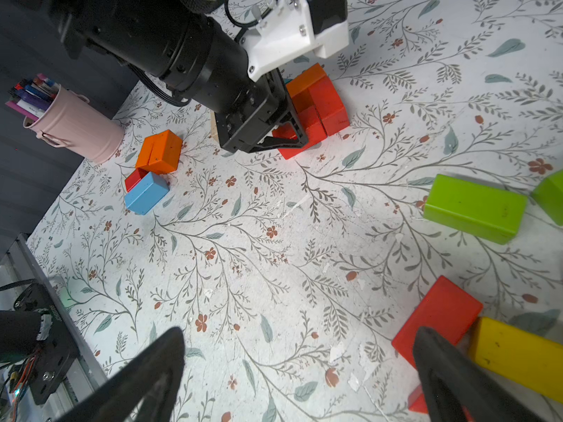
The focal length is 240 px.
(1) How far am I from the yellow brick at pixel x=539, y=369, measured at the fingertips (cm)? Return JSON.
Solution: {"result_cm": 14.7}
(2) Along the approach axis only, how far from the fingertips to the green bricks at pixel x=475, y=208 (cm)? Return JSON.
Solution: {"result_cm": 9.8}
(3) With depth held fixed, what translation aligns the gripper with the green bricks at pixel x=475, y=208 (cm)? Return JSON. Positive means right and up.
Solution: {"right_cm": 12.9, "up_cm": 0.7}
